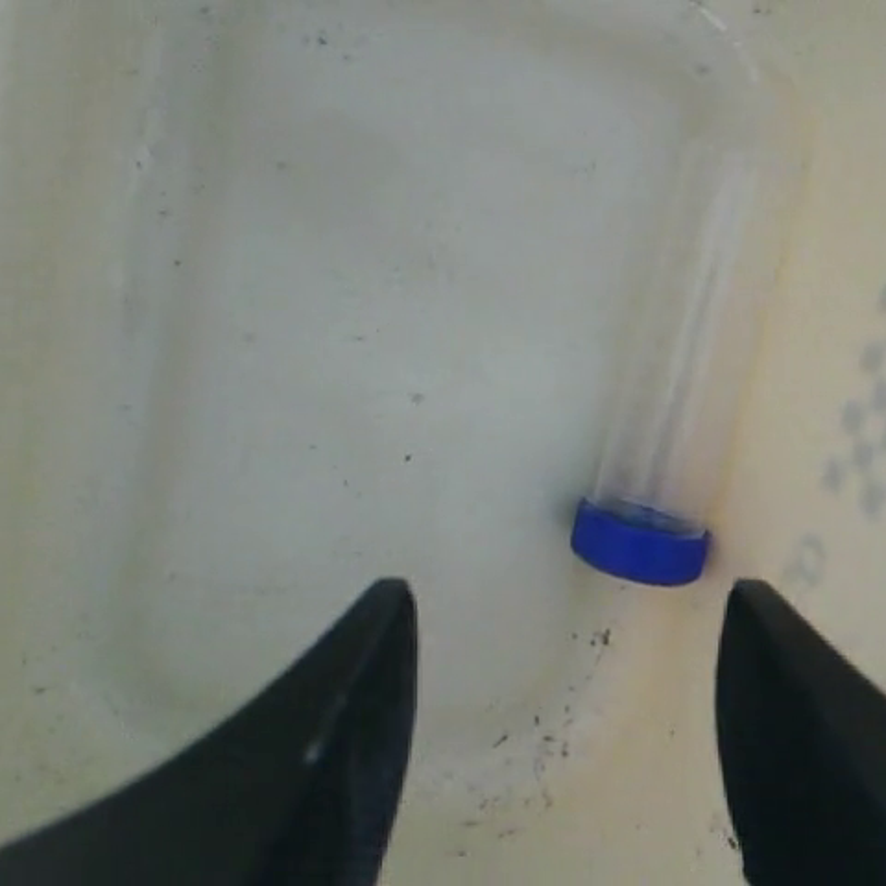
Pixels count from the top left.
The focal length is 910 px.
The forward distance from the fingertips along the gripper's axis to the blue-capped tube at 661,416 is 122 millimeters.
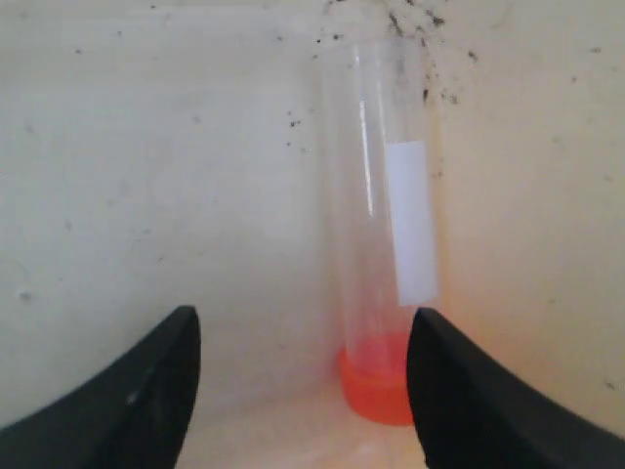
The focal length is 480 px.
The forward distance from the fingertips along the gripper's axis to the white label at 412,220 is 32 millimeters.
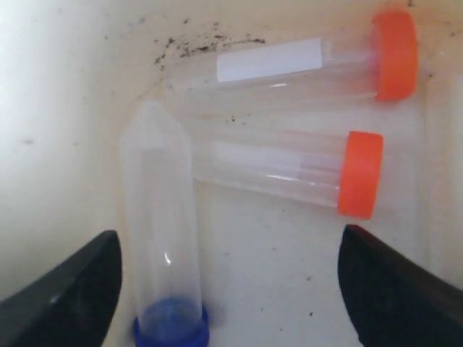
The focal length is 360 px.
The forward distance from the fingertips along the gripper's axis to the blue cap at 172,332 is 25 millimeters.
